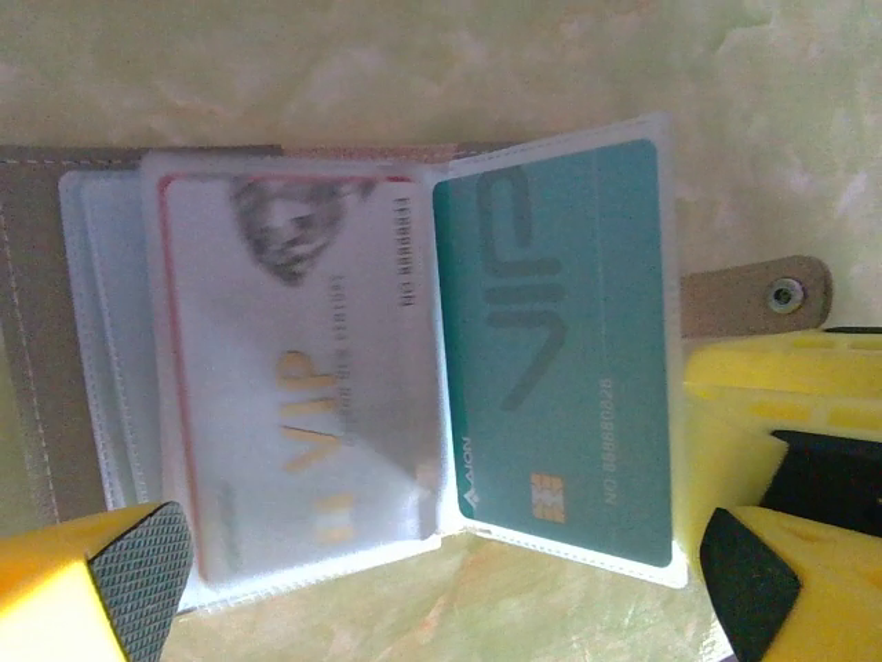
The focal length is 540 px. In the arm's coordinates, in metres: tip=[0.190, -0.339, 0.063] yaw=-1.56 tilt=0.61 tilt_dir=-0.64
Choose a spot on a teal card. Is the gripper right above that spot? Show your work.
Teal card: at (558, 345)
Spot straight below the gripper: (387, 448)
Gap right in the image ≈ 0.030 m
Gap up in the image ≈ 0.026 m
Image right, in the arm's axes = (cos(yaw), sin(yaw)) = (cos(-1.56), sin(-1.56)) = (0.011, -1.000)
Image up, in the arm's axes = (-sin(yaw), cos(yaw)) = (1.000, 0.011)
Move = gap right * image right + gap up * image up = 0.030 * (0.011, -1.000) + 0.026 * (1.000, 0.011) = (0.026, -0.030) m
Target = tip + move = (0.190, -0.339) + (0.026, -0.030) = (0.216, -0.369) m
Length of the move = sqrt(0.026^2 + (-0.030)^2) = 0.040 m
Lined up (within 0.02 m)? 0.040 >= 0.02, so no
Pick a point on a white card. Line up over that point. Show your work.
White card: at (290, 373)
Spot straight below the gripper: (387, 448)
Gap right in the image ≈ -0.023 m
Gap up in the image ≈ 0.019 m
Image right, in the arm's axes = (cos(yaw), sin(yaw)) = (cos(-1.56), sin(-1.56)) = (0.011, -1.000)
Image up, in the arm's axes = (-sin(yaw), cos(yaw)) = (1.000, 0.011)
Move = gap right * image right + gap up * image up = -0.023 * (0.011, -1.000) + 0.019 * (1.000, 0.011) = (0.019, 0.023) m
Target = tip + move = (0.190, -0.339) + (0.019, 0.023) = (0.209, -0.316) m
Length of the move = sqrt(0.019^2 + 0.023^2) = 0.030 m
Lined up to begin with (within 0.02 m)? 0.030 >= 0.02, so no
